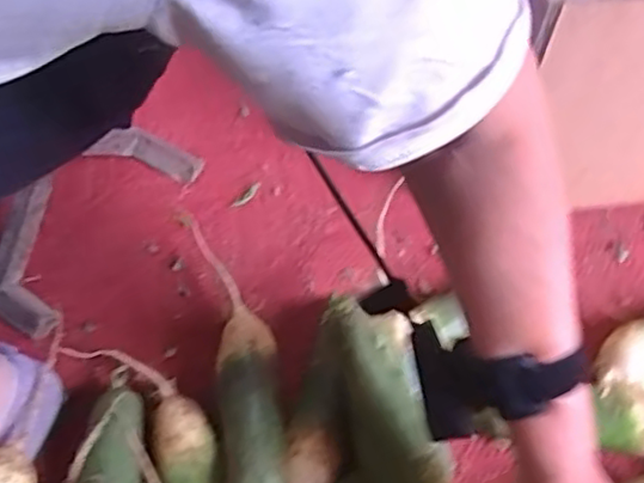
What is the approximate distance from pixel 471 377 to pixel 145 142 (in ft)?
1.660

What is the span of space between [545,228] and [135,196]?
1.702 ft

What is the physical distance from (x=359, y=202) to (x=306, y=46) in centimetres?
50.4

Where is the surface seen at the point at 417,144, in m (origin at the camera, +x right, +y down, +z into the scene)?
(0.040, -0.041, 0.303)

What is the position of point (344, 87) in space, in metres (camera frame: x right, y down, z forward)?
(0.008, -0.057, 0.268)

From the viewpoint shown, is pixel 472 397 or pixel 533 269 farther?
pixel 472 397

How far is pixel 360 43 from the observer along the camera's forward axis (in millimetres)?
250

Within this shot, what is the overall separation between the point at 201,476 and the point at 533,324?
0.303m

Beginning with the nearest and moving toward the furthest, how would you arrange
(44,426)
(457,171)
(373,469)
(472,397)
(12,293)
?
(457,171) < (472,397) < (373,469) < (44,426) < (12,293)

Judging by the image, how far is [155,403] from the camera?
2.016ft

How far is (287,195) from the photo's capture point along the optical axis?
772 mm

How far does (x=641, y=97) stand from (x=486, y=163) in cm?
36.4

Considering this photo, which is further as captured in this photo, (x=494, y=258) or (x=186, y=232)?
(x=186, y=232)

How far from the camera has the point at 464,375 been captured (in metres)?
0.427

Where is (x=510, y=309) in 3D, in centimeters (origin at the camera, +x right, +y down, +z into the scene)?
(9.9, 3.6, 38.0)

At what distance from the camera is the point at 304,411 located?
0.588 metres

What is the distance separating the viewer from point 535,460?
1.316 feet

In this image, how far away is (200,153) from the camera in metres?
0.806

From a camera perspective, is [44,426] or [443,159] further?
[44,426]

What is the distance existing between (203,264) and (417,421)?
0.285m

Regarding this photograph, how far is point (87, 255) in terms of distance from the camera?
73.4 cm

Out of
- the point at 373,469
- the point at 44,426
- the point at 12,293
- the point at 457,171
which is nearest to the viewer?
the point at 457,171

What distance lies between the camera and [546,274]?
372 millimetres
